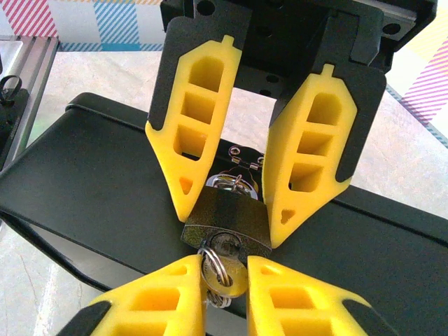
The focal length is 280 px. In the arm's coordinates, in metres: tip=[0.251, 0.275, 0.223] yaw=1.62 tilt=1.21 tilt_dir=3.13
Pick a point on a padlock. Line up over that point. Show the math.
Padlock: pixel (231, 215)
Going straight down, the gripper lands at: (225, 272)
Offset right in the picture ≈ 0.001 m
Offset up in the picture ≈ 0.019 m
Picture right, in the arm's axes = (cos(yaw), sin(yaw)) = (cos(1.62), sin(1.62)) = (-0.049, 0.999)
Picture up, in the arm's axes = (-sin(yaw), cos(yaw)) = (-0.999, -0.049)
Move = offset right × picture right + offset up × picture up = 0.001 × (-0.049, 0.999) + 0.019 × (-0.999, -0.049) = (-0.019, 0.000) m
Target = tip + move = (0.251, 0.275) + (-0.019, 0.000) = (0.232, 0.275) m
Distance to move = √((-0.019)² + 0.000²) = 0.019 m
Already lined up (within 0.02 m)? 0.019 < 0.02, so yes
